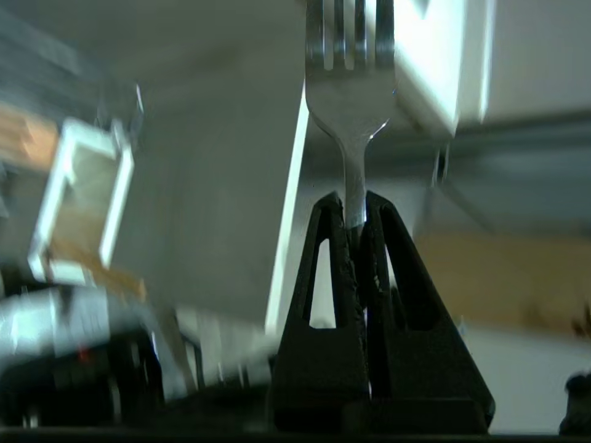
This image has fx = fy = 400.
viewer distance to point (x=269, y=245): 16.8 in
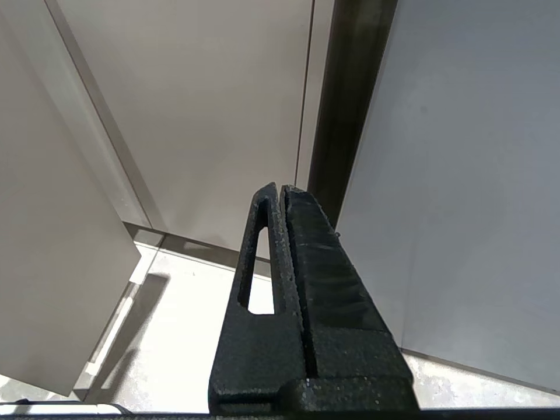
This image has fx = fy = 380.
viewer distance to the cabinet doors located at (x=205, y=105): 18.7 in
